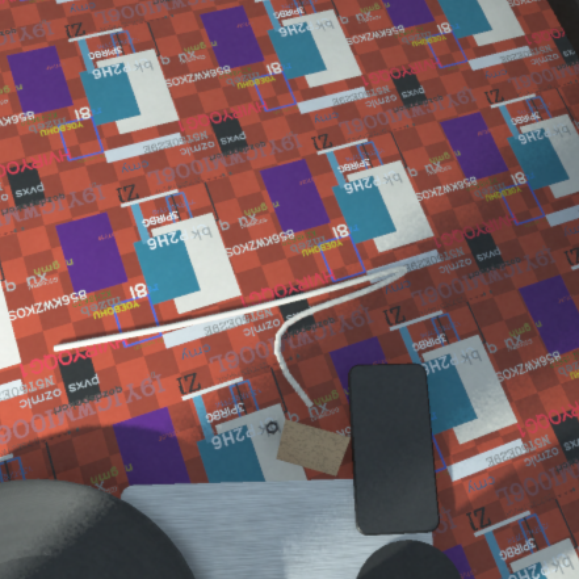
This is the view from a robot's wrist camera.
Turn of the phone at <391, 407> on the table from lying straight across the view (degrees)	89°
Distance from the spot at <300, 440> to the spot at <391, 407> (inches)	4 inches
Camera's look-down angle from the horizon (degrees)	68°
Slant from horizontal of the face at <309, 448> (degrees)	68°
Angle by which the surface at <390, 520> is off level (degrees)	0°
